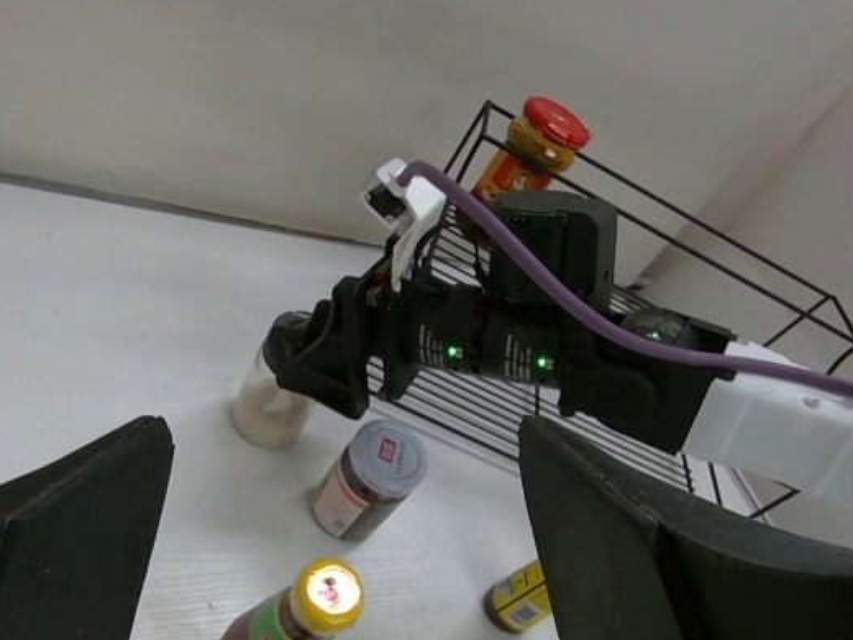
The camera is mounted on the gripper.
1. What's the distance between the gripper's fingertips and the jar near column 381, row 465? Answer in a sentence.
Distance is 32.8 centimeters.
